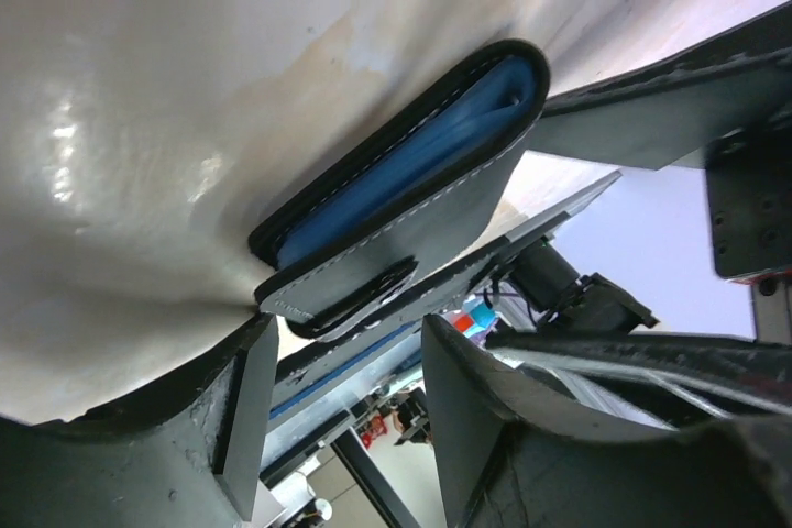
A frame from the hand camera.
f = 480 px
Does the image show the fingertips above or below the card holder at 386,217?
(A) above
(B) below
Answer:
(B) below
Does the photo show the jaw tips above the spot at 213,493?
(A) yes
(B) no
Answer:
(A) yes
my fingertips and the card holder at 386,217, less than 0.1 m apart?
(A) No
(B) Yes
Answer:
(B) Yes
